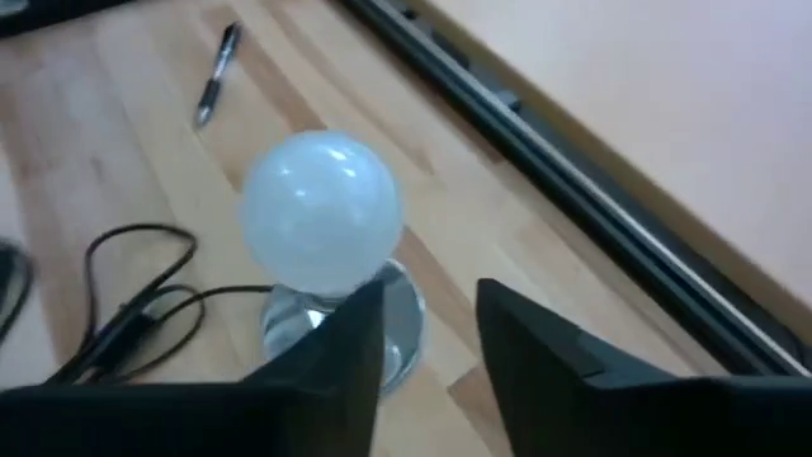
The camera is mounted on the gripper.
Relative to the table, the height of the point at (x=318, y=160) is 16 centimeters.
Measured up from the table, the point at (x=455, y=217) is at 0 centimeters.
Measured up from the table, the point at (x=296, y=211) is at 15 centimeters.
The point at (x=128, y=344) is 2 centimeters above the table.
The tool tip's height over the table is 15 centimeters.
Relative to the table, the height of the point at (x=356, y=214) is 15 centimeters.
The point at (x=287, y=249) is 14 centimeters above the table.
